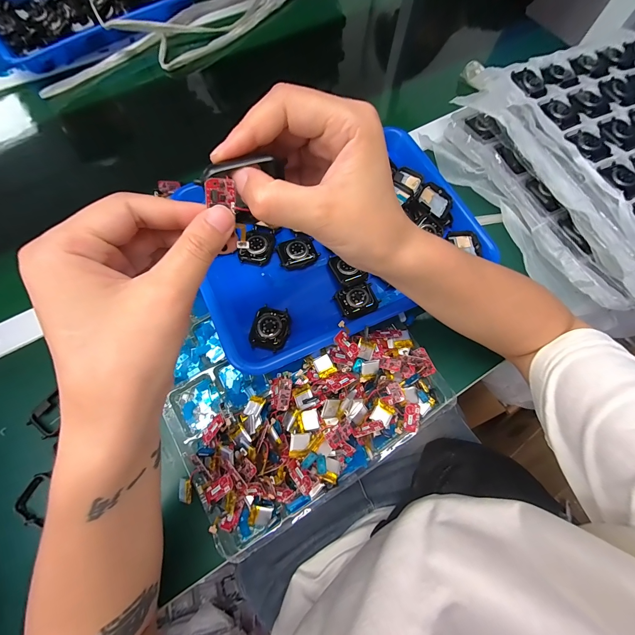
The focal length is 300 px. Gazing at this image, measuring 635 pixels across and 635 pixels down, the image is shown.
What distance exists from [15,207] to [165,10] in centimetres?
134.9

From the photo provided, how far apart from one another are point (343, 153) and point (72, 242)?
127mm

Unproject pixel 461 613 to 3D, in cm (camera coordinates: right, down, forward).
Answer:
(9.6, 19.7, 19.8)

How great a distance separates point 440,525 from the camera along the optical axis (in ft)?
0.864

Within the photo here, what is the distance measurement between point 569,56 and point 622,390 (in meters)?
0.434

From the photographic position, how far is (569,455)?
236 millimetres

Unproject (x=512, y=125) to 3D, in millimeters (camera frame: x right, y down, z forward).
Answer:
(229, -226, 349)

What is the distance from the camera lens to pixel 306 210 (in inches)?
5.72

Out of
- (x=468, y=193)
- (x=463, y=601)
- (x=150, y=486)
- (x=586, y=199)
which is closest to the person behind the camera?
(x=150, y=486)

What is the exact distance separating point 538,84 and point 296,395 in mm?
462

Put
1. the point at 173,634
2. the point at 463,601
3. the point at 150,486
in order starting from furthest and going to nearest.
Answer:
1. the point at 173,634
2. the point at 463,601
3. the point at 150,486

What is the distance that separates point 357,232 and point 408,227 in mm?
37

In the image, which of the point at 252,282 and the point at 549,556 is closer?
the point at 549,556

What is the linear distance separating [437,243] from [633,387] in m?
0.168

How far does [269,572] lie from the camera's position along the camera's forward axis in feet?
1.335

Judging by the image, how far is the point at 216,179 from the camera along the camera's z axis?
5.65 inches

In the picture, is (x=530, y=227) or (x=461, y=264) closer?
(x=461, y=264)

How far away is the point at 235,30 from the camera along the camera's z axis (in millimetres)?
510

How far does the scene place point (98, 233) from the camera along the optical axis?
0.412 feet

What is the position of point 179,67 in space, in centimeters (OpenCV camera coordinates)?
(-22.6, -41.0, 48.6)

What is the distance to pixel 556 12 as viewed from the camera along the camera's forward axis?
2.529 ft

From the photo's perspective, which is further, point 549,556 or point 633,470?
point 549,556

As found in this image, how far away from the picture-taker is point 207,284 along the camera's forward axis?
29.7 centimetres
